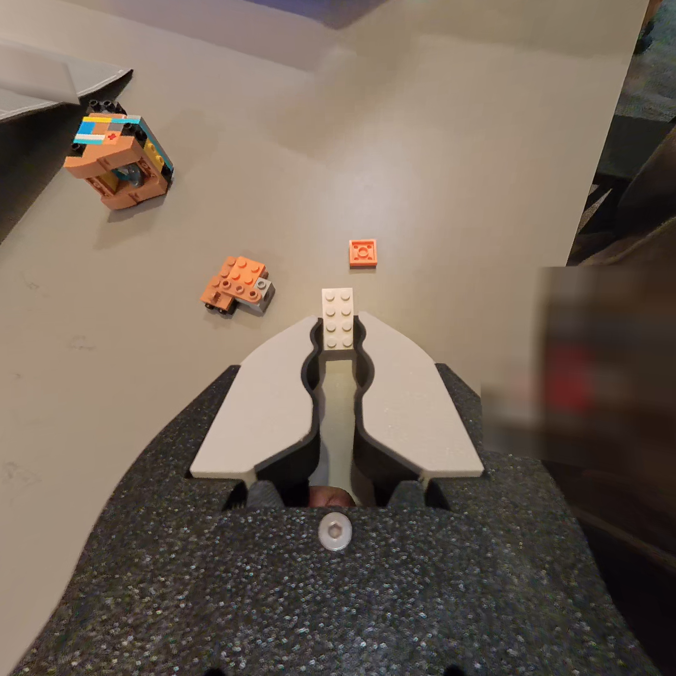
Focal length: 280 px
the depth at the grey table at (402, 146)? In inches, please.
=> about 7.7 inches
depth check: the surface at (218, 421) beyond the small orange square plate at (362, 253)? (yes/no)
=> no
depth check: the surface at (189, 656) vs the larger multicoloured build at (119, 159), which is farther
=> the larger multicoloured build at (119, 159)
